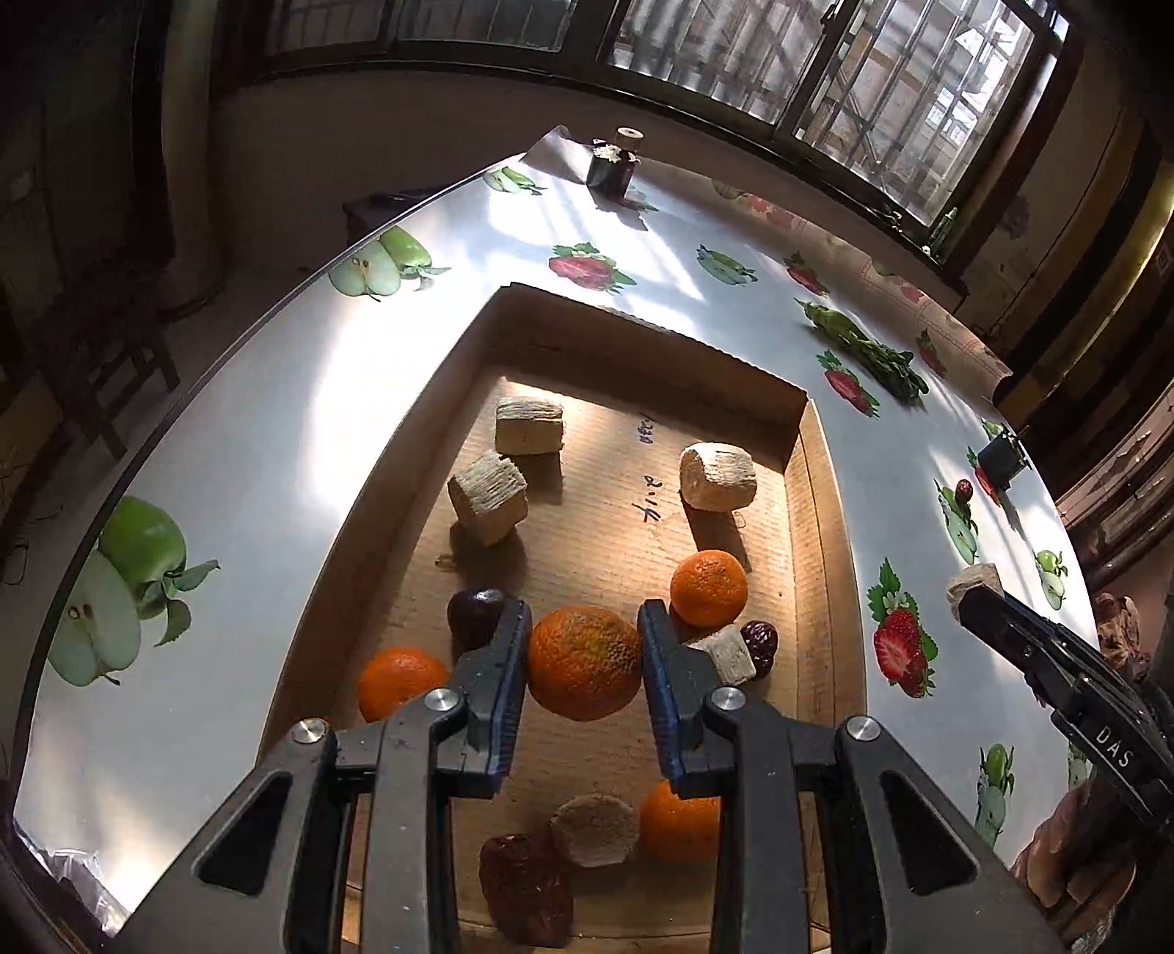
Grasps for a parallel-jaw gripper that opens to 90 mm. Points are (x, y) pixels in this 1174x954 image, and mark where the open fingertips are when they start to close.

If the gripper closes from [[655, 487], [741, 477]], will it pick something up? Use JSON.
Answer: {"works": true}

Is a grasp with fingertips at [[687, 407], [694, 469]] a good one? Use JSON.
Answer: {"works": false, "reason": "finger_hits_object"}

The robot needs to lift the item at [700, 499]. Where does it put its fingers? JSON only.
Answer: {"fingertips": [[638, 464], [758, 493]]}

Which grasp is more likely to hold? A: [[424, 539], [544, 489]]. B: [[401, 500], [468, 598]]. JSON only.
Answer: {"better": "A", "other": "misses"}

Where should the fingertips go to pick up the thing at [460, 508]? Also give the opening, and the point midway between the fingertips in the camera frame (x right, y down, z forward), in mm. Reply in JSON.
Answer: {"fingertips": [[484, 440], [492, 599]], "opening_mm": 77, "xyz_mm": [-41, 7, 184]}

